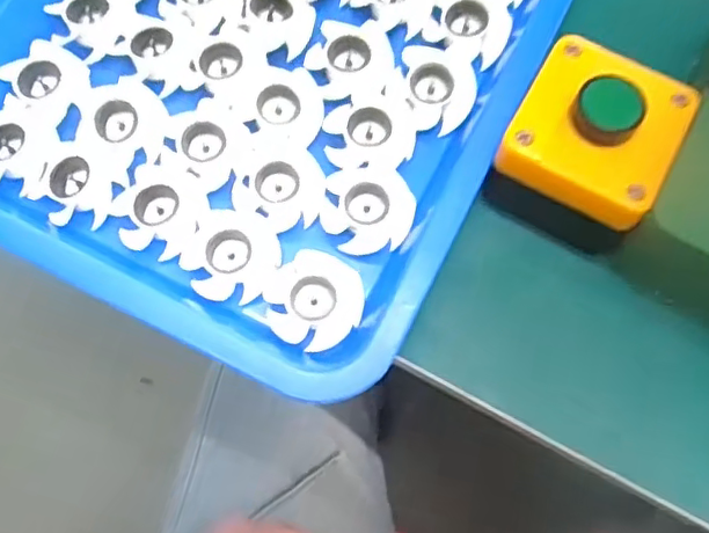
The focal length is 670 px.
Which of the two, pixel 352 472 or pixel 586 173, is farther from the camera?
pixel 352 472

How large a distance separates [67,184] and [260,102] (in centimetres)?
10.2

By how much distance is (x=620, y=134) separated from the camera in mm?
284

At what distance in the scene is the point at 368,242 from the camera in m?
0.33

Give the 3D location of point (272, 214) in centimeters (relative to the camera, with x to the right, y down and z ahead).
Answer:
(-4.0, -2.5, 32.8)

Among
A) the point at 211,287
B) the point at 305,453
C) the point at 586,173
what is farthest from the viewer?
the point at 305,453

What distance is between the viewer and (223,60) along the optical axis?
345mm

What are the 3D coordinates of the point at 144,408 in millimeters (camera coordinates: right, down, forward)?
(-325, 219, 1036)

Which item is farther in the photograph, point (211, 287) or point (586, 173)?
point (211, 287)

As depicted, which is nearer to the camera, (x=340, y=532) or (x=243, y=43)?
(x=243, y=43)

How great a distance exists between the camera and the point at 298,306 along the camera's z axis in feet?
1.03

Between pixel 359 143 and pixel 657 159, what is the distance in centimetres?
13.7

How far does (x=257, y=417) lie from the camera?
1.606 feet

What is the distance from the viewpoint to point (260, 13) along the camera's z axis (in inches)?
13.78

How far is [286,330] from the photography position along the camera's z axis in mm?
307

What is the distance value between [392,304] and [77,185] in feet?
0.54

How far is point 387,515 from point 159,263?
0.31m

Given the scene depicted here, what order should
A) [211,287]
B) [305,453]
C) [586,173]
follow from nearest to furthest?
[586,173] < [211,287] < [305,453]

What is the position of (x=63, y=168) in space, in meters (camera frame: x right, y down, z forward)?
(-0.142, -0.048, 0.326)

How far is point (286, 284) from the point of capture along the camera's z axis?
30.9cm

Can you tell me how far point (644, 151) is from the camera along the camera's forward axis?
284 mm

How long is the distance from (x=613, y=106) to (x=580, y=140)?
19mm

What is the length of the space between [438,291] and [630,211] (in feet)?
0.30
